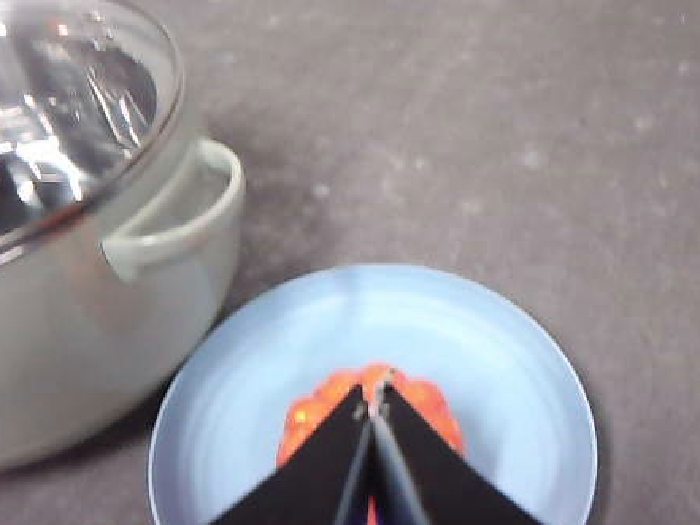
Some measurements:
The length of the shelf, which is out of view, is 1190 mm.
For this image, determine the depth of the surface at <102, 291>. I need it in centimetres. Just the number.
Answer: 29.4
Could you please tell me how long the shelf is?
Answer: 1190 mm.
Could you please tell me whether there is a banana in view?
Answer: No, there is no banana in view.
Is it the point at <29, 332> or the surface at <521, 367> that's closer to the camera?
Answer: point at <29, 332>
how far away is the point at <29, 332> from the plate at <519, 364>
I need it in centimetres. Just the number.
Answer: 22.4
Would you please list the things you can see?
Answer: I can see a pale pot with a handle and a shiny interior, a light blue plate, a reddish-orange object, dark gripper fingers and a grey surface.
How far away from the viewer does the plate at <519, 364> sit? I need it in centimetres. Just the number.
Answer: 35.9
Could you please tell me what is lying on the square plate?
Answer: The plate is actually round, and a reddish-orange object with a bumpy edge is on it.
